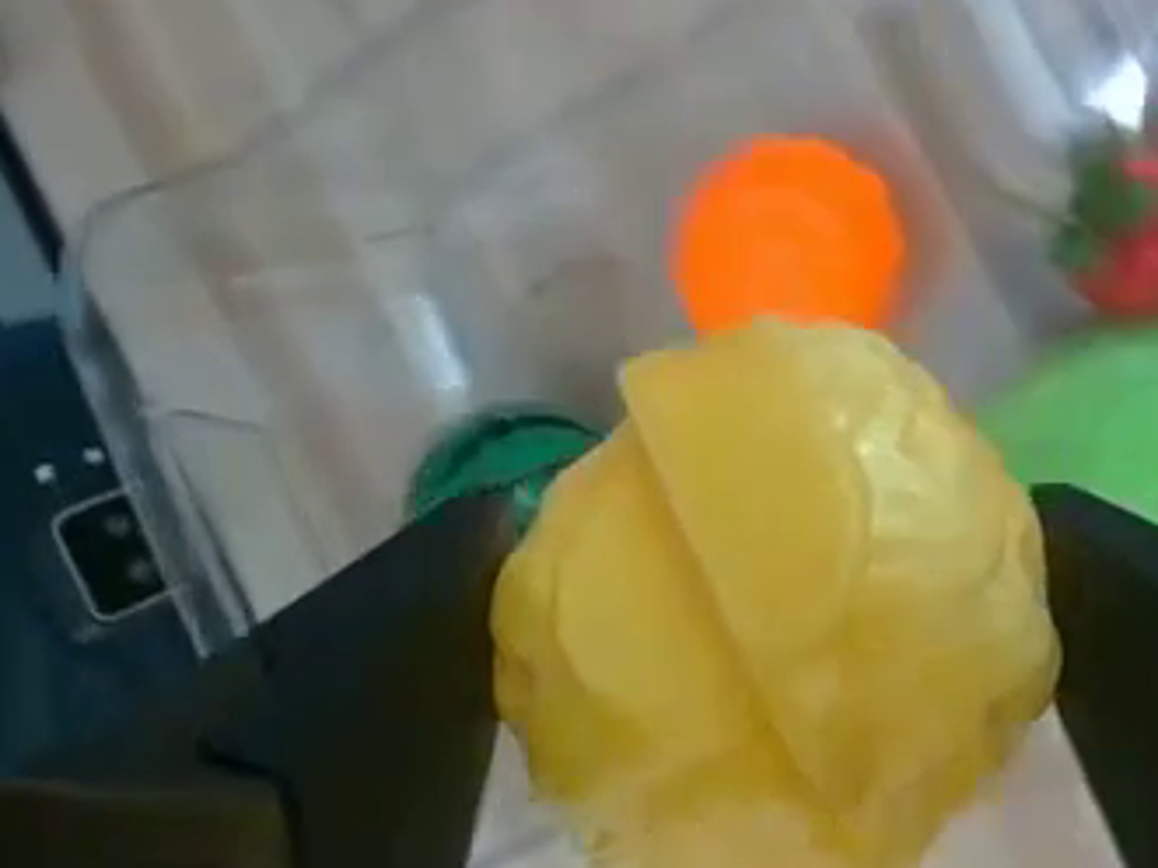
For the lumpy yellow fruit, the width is 1.5 inches.
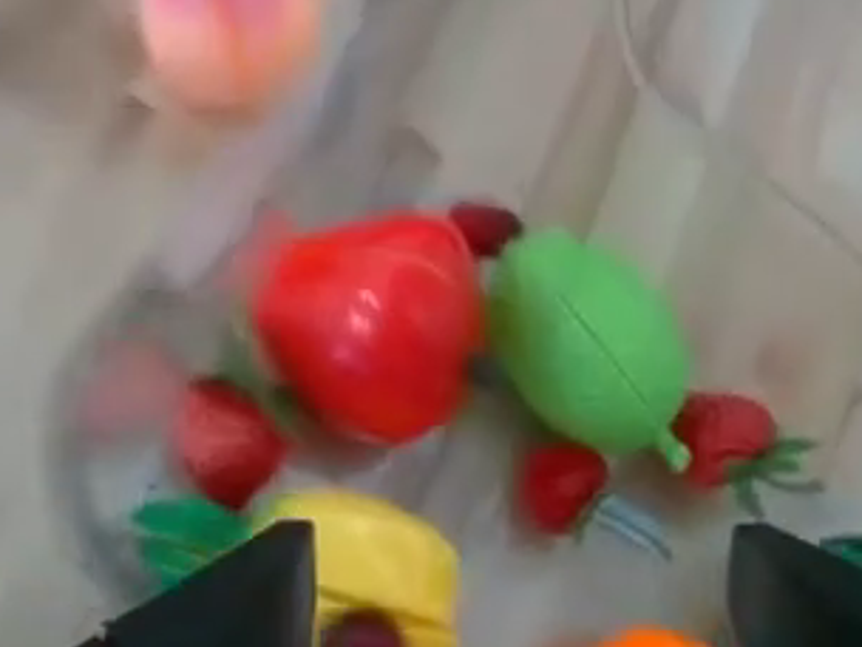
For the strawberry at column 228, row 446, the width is 1.1 inches.
